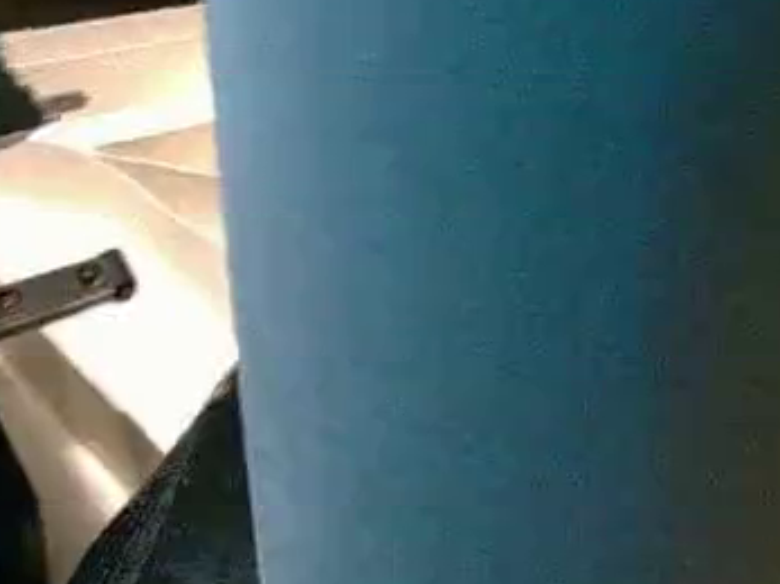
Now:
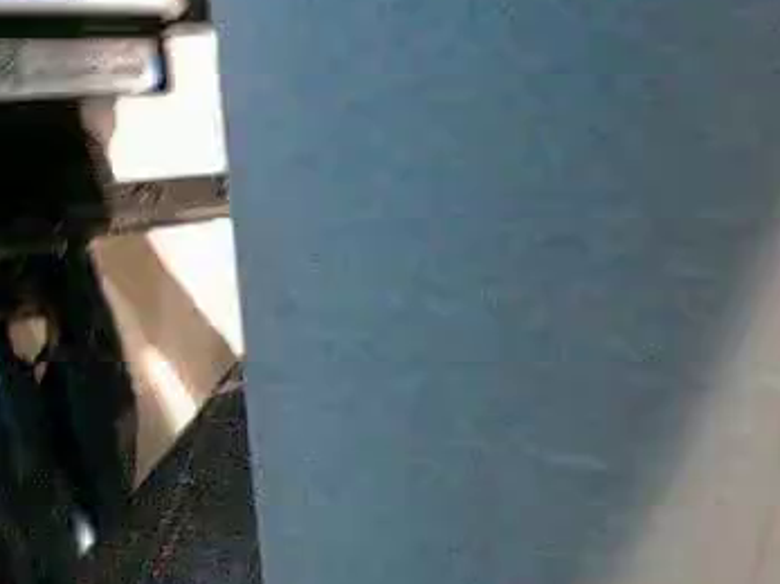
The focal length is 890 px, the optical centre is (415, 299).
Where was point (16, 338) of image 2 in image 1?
out of view
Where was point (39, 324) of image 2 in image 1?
out of view
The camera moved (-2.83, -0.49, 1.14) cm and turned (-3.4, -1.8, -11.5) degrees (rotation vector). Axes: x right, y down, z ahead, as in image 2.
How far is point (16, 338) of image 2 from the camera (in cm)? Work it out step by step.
Match in image 1: out of view, so can't triangulate
Depth by eye: about 24.0 cm
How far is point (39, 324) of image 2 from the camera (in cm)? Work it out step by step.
Match in image 1: out of view, so can't triangulate
Depth by eye: about 24.6 cm
